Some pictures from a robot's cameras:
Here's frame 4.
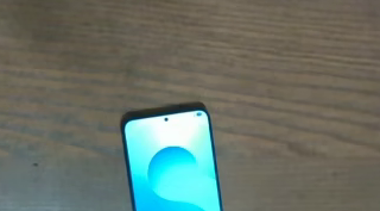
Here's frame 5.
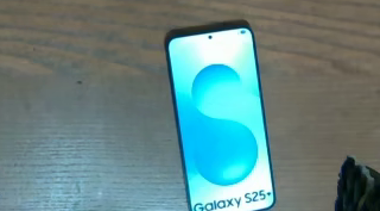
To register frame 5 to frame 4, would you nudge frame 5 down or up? down
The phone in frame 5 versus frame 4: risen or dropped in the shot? risen
